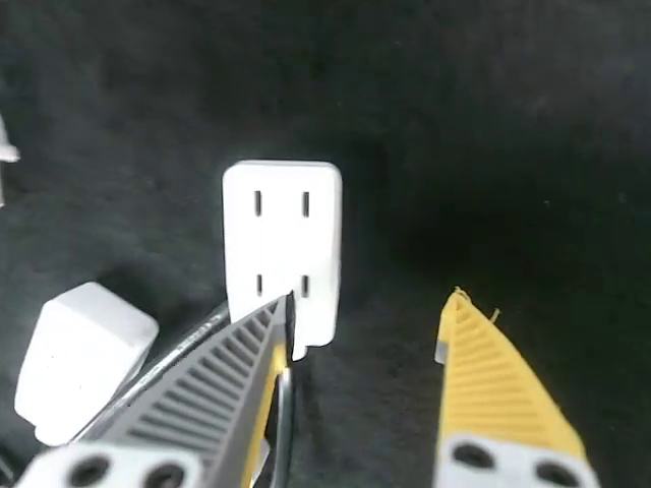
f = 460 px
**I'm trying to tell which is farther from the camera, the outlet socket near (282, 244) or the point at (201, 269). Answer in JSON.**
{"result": "point at (201, 269)"}

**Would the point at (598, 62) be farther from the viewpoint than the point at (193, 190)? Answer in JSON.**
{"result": false}

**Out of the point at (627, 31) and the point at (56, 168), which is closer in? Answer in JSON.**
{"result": "point at (627, 31)"}

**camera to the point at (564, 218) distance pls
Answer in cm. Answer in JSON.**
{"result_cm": 13}

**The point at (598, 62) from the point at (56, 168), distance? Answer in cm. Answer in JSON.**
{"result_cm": 16}

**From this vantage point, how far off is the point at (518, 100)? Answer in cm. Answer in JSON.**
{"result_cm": 12}

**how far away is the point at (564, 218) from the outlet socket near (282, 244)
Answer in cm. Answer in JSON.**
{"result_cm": 8}

